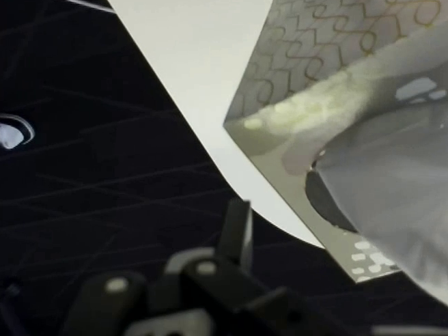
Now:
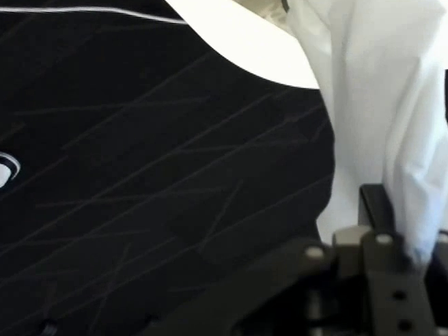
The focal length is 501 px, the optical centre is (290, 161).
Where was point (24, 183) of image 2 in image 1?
[32, 151]
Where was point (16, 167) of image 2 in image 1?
[30, 135]
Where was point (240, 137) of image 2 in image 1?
hidden
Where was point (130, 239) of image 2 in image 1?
[116, 232]
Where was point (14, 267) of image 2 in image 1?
out of view
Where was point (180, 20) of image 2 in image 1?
hidden
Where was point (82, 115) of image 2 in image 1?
[108, 108]
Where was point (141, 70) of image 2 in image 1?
hidden
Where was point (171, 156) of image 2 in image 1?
[181, 171]
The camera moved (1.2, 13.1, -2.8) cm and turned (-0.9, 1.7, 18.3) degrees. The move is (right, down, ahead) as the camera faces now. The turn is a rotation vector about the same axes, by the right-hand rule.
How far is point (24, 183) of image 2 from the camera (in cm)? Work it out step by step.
Match in image 1: (32, 151)
Lens distortion: small
With the camera's turn undone = (32, 151) rotated by (0.9, -1.7, -18.3) degrees = (22, 228)
Disparity in y = 228 - 183 = 45 px
Pixels from centre = 228 - 161 = 67 px
Depth = (focal length * move down - pixels from centre * move ahead) / disparity = (501 * 13.1 - 67 * (-2.8)) / 45 = (6563.1 - (-187.6)) / 45 = 6750.7 / 45 = 150.0 cm
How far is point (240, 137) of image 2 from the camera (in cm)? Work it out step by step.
Match in image 1: hidden, so can't triangulate
Depth by eye ~ 150.3 cm
